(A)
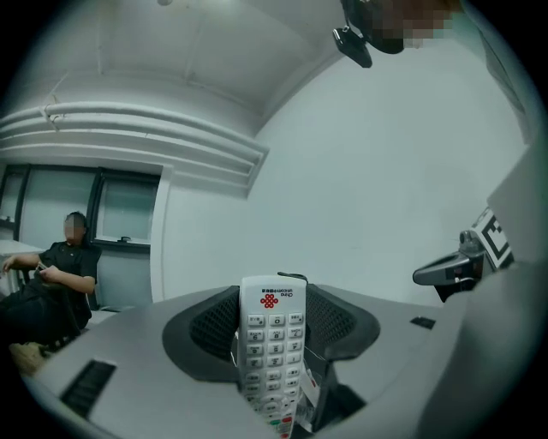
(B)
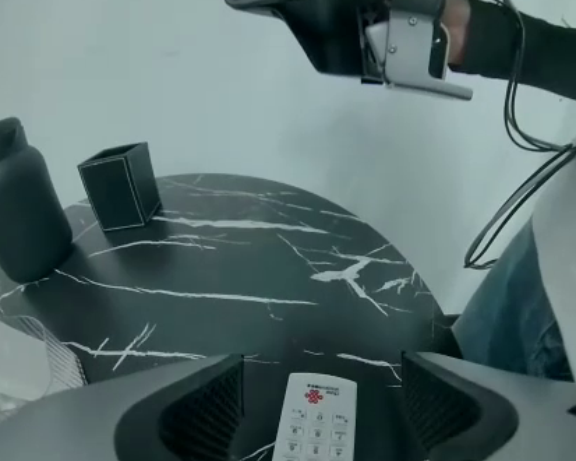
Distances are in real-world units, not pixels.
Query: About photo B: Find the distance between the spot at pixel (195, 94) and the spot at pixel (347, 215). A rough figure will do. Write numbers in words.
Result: forty-five centimetres
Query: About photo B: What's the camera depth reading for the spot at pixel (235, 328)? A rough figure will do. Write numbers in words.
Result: nineteen centimetres
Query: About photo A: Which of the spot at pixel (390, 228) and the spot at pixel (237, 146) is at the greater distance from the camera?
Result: the spot at pixel (237, 146)
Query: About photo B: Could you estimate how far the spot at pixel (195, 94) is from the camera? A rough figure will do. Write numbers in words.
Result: forty-five centimetres
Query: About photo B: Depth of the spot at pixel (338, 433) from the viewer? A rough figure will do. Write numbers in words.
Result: ten centimetres
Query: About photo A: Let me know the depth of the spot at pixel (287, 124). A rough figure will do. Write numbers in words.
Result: one hundred eight centimetres
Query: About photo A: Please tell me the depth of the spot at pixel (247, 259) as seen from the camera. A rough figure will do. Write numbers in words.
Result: one hundred forty-five centimetres
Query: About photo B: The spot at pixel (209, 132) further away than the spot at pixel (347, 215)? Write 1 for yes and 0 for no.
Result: 1
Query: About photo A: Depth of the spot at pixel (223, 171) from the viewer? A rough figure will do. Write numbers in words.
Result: one hundred forty-four centimetres
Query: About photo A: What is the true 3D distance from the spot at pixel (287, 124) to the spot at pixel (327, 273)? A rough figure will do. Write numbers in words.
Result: one hundred thirty-two centimetres
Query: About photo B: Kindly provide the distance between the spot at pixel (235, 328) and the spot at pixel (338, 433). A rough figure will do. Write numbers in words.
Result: thirteen centimetres
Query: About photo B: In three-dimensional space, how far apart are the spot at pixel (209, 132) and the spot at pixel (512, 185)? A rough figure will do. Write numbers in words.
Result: ninety-three centimetres
